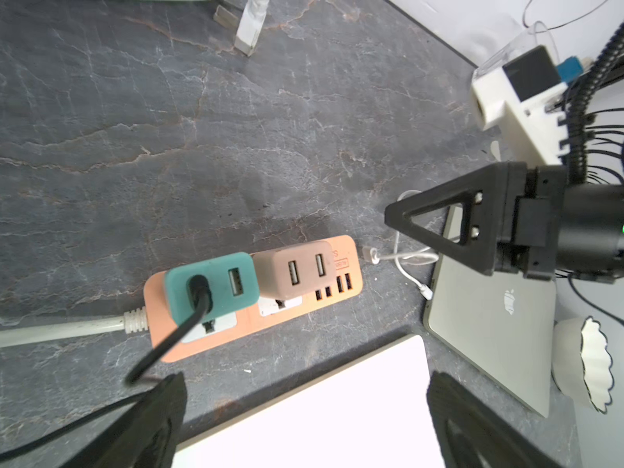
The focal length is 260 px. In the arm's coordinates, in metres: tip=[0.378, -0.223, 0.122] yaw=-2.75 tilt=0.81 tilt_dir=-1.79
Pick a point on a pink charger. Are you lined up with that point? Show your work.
Pink charger: pixel (295, 268)
Spot straight below the gripper: (236, 341)
Error right in the picture ≈ 0.019 m
Error up in the picture ≈ 0.042 m
Picture right, in the arm's axes = (cos(yaw), sin(yaw)) = (cos(-2.75), sin(-2.75)) = (-0.924, -0.382)
Picture up, in the arm's axes = (-sin(yaw), cos(yaw)) = (0.382, -0.924)
Move = error right · picture right + error up · picture up = 0.019 · (-0.924, -0.382) + 0.042 · (0.382, -0.924) = (-0.002, -0.046) m
Goal = tip + move = (0.378, -0.223) + (-0.002, -0.046) = (0.376, -0.269) m
Distance to move = √((-0.002)² + (-0.046)²) = 0.046 m
Lined up (within 0.02 m)? 0.046 ≥ 0.02, so no
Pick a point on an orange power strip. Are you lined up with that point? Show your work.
Orange power strip: pixel (346, 251)
Spot straight below the gripper: (236, 341)
Error right in the picture ≈ 0.071 m
Error up in the picture ≈ 0.055 m
Picture right, in the arm's axes = (cos(yaw), sin(yaw)) = (cos(-2.75), sin(-2.75)) = (-0.924, -0.382)
Picture up, in the arm's axes = (-sin(yaw), cos(yaw)) = (0.382, -0.924)
Move = error right · picture right + error up · picture up = 0.071 · (-0.924, -0.382) + 0.055 · (0.382, -0.924) = (-0.045, -0.078) m
Goal = tip + move = (0.378, -0.223) + (-0.045, -0.078) = (0.333, -0.301) m
Distance to move = √((-0.045)² + (-0.078)²) = 0.090 m
Lined up (within 0.02 m)? 0.090 ≥ 0.02, so no
